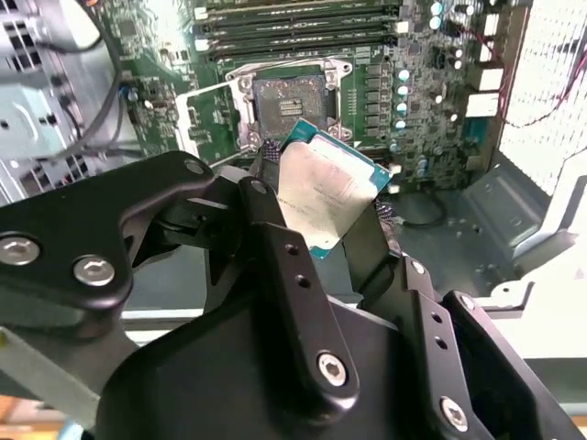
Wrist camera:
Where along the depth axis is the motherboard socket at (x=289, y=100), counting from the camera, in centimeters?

30.5 centimeters.

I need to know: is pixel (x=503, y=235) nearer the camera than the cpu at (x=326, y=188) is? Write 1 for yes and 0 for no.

0

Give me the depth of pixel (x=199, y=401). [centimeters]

5.5 centimeters.

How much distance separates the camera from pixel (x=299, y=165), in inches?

5.5 inches.

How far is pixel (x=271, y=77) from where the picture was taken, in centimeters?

29.5 centimeters.

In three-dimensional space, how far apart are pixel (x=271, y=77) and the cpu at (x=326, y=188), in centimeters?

18.5 centimeters.

